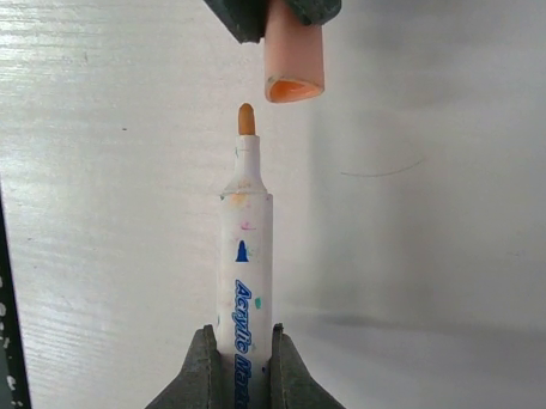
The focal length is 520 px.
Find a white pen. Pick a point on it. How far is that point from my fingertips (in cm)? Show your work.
Where the fingertips would meet: pixel (250, 341), depth ≈ 14.9 cm
White pen: pixel (242, 282), depth ≈ 11.5 cm
Ahead = object depth − fingertip depth = 11.5 − 14.9 = -3.4 cm
Right of the fingertips ≈ -0.1 cm
Down from the fingertips ≈ -1.7 cm
Straight-line distance = √(ahead² + right² + down²) = √((-3.4)² + (-0.1)² + (-1.7)²) = 3.8 cm
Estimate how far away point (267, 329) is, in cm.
11.7
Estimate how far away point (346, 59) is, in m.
0.129
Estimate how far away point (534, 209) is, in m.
0.127
